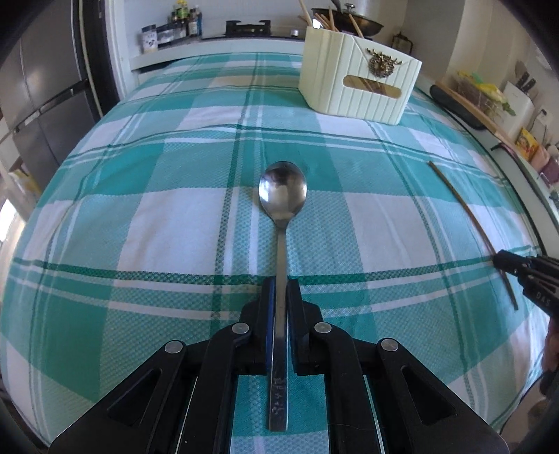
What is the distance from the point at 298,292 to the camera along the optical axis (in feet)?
0.334

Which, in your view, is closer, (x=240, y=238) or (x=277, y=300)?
(x=277, y=300)

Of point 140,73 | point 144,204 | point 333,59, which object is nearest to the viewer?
point 144,204

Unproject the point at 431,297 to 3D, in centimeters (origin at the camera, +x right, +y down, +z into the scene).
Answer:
(11.8, 5.0, 12.9)

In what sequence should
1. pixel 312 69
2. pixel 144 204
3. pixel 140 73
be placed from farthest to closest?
pixel 140 73 → pixel 312 69 → pixel 144 204

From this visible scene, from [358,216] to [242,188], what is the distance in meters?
0.097

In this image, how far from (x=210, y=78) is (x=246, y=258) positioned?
1.355 ft

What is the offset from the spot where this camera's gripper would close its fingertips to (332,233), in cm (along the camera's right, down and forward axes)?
(4.0, -3.3, 2.5)

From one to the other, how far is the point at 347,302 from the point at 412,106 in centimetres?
50.5

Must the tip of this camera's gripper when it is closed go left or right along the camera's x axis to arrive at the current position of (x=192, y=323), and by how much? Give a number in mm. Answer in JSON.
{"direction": "left", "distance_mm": 49}

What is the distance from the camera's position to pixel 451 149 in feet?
0.931

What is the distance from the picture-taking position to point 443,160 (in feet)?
0.819

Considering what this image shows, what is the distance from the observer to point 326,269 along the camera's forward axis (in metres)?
0.138

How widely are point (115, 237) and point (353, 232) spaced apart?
187 millimetres

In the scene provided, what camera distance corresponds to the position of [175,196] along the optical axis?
0.534 ft

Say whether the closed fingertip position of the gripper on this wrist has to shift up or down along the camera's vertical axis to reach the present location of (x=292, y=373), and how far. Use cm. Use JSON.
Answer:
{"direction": "down", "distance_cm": 4.3}

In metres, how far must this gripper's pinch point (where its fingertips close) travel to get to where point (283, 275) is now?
0.008

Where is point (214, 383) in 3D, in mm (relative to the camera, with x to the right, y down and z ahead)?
(-18, 43, 48)

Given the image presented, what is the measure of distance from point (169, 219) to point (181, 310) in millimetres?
72

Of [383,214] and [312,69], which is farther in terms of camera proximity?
[312,69]

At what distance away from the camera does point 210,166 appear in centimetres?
18.5

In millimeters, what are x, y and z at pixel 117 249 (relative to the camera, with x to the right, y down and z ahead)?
(-121, 14, 130)

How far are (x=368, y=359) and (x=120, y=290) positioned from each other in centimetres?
14.9

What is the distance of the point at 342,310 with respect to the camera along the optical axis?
0.123 metres

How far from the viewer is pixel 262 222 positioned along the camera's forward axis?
155 millimetres

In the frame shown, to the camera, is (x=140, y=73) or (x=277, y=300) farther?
(x=140, y=73)

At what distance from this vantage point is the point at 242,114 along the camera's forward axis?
248mm
